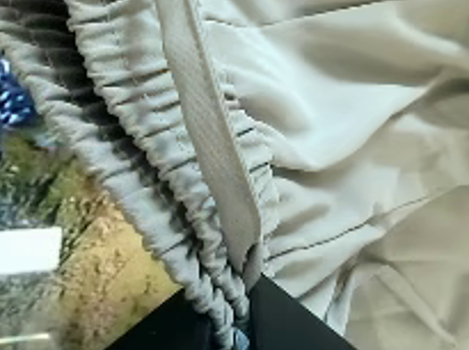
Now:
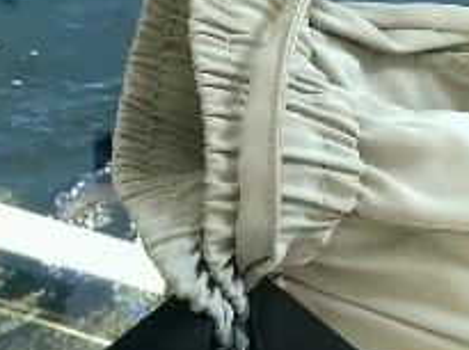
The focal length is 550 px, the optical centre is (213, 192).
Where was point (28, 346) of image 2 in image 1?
out of view
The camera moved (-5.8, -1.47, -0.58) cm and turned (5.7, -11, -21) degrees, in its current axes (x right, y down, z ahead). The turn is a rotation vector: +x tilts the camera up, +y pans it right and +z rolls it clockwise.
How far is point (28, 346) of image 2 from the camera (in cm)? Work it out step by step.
In image 1: out of view, so can't triangulate
Depth by eye ≈ 30.0 cm
